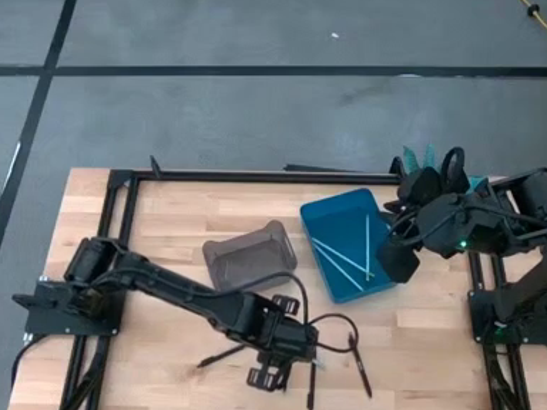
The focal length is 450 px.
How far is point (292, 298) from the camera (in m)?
0.882
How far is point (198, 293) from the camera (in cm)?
69.0
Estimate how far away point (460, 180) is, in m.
0.632
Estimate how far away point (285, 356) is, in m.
0.827
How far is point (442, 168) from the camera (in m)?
0.633
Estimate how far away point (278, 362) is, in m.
0.857
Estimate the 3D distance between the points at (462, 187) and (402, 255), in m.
0.142
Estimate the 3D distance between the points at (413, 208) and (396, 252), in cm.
6.7
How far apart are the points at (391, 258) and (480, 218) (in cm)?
13.4
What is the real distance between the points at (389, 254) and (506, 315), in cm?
44.2
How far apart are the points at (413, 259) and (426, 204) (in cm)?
8.2
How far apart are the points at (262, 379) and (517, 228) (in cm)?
52.8
